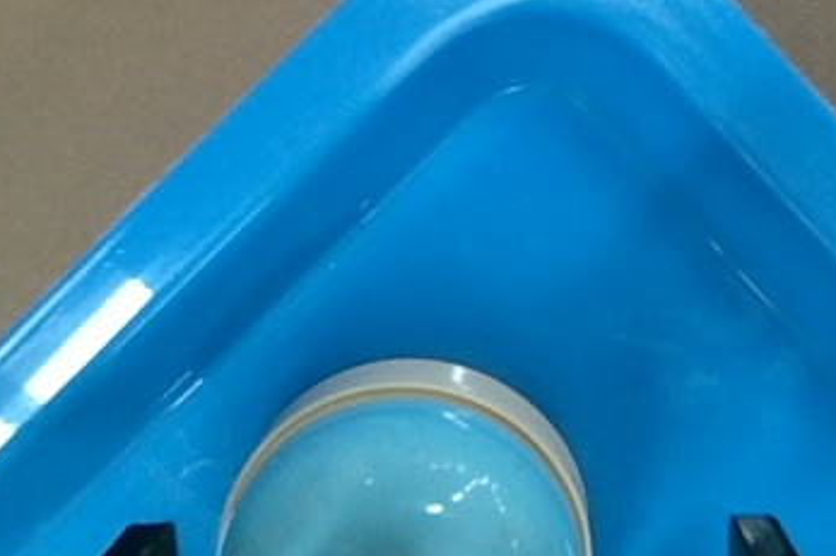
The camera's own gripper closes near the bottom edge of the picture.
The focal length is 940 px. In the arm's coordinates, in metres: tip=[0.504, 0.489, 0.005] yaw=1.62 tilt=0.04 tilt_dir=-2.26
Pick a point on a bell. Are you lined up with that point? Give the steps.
Bell: pixel (403, 554)
Spot straight below the gripper: (454, 535)
Gap right in the image ≈ -0.005 m
Gap up in the image ≈ 0.010 m, after correcting for the viewing angle (in raw pixels, the point is below the landing spot)
Image right, in the arm's axes = (cos(yaw), sin(yaw)) = (cos(1.62), sin(1.62)) = (-0.049, 0.999)
Image up, in the arm's axes = (-sin(yaw), cos(yaw)) = (-0.999, -0.049)
Move = gap right * image right + gap up * image up = -0.005 * (-0.049, 0.999) + 0.010 * (-0.999, -0.049) = (-0.010, -0.005) m
Target = tip + move = (0.504, 0.489) + (-0.010, -0.005) = (0.494, 0.484) m
Length of the move = sqrt((-0.010)^2 + (-0.005)^2) = 0.011 m
Lined up (within 0.02 m)? 0.011 < 0.02, so yes
